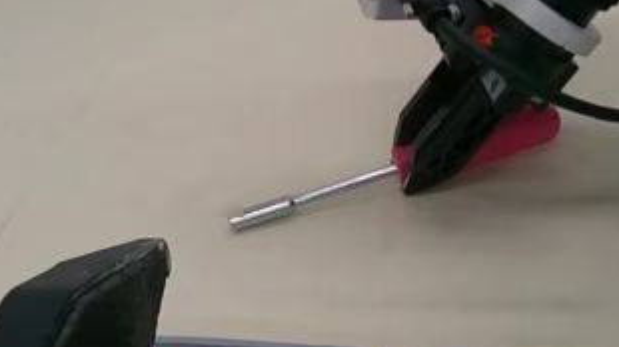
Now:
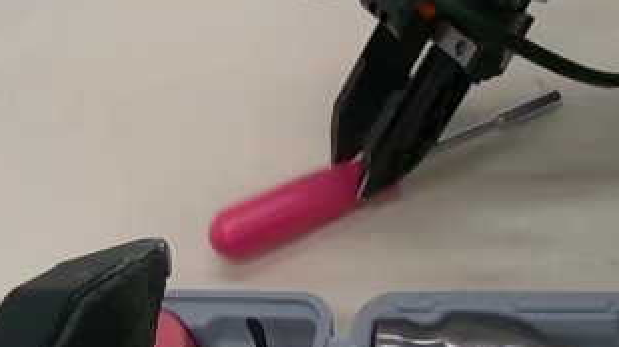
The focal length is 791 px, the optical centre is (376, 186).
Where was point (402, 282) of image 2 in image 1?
[445, 341]
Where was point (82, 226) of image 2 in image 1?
hidden
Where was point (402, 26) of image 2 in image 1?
moved
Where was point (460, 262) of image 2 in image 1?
[501, 324]
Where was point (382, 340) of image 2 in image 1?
out of view
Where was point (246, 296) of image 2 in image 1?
out of view
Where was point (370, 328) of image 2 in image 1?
out of view
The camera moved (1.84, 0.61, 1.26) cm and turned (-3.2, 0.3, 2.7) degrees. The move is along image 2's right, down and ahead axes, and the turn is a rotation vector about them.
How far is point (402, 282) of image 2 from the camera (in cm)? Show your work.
Match in image 1: (445, 341)
Lens distortion: small
With the camera's turn undone = (445, 341) rotated by (3.2, -0.3, -2.7) degrees = (446, 292)
Disparity in x = 446 - 402 = 44 px
Pixels from centre = 446 - 376 = 70 px
Depth = (focal length * move right - pixels from centre * move ahead) / disparity = (791 * 1.84 - 70 * 1.26) / 44 = (1455.44 - 88.2) / 44 = 1367.24 / 44 = 31.1 cm
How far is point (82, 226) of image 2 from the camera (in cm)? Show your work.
Match in image 1: hidden, so can't triangulate
Depth: about 37.3 cm
